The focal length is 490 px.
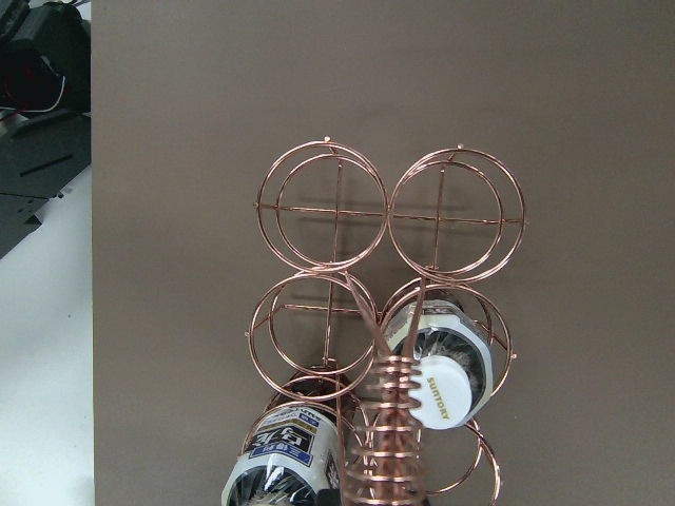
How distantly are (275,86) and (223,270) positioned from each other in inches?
6.86

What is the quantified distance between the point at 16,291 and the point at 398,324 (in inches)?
19.38

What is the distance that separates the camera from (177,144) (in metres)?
0.452

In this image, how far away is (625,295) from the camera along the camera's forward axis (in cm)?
43.1

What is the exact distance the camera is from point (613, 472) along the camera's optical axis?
17.23 inches

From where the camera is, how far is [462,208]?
438 millimetres

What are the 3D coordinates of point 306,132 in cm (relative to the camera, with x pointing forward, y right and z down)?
(44.5, -2.9, -11.2)

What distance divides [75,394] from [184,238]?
0.269m

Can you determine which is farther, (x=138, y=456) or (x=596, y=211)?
(x=138, y=456)

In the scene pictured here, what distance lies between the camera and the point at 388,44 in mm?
437

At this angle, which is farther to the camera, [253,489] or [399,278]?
[399,278]

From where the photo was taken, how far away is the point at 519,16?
429 mm

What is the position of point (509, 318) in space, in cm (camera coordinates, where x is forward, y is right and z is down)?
(43.9, 15.4, 5.6)

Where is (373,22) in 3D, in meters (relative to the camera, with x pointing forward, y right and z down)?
(0.437, 0.032, -0.208)

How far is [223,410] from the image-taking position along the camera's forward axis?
45.9 cm

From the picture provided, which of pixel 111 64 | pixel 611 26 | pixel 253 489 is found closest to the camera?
pixel 253 489

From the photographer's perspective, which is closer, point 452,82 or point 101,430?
point 452,82

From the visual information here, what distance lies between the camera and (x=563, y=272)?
43.4 cm

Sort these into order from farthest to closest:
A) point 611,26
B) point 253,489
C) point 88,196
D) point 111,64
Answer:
point 88,196, point 111,64, point 611,26, point 253,489

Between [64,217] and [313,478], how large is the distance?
0.451 meters

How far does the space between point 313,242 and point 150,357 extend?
0.619 ft

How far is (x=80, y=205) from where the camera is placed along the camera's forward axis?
0.562 m

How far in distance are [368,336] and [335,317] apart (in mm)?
34
